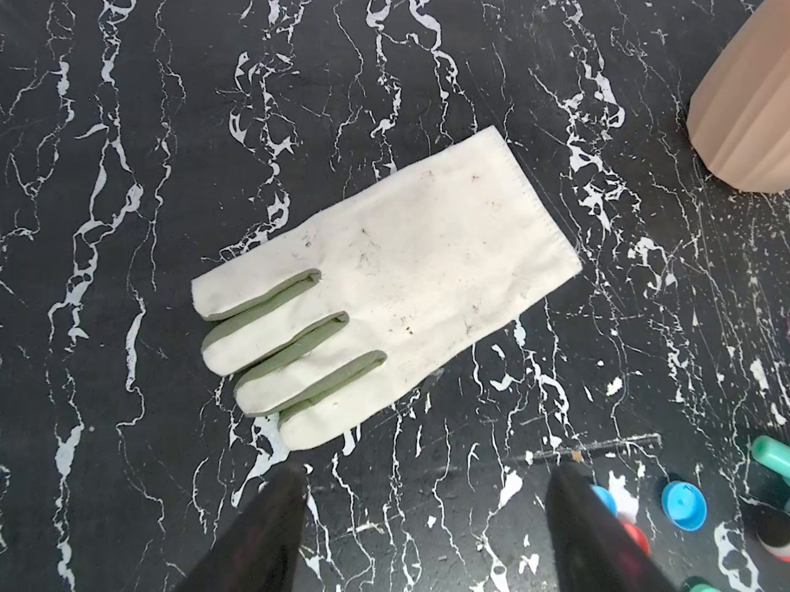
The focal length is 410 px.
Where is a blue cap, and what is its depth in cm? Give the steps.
Position in the image: (682, 506)
Edge pixels: (662, 491), (706, 518)
Size in the image = sqrt((706 - 662)^2 + (518 - 491)^2) = 52 px
Actual size ≈ 3.2 cm
Depth = focal length * actual size / size in the image = 410 * 3.2 / 52 = 25.2 cm
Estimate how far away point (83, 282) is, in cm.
28.6
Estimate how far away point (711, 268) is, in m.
0.324
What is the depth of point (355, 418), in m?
0.271
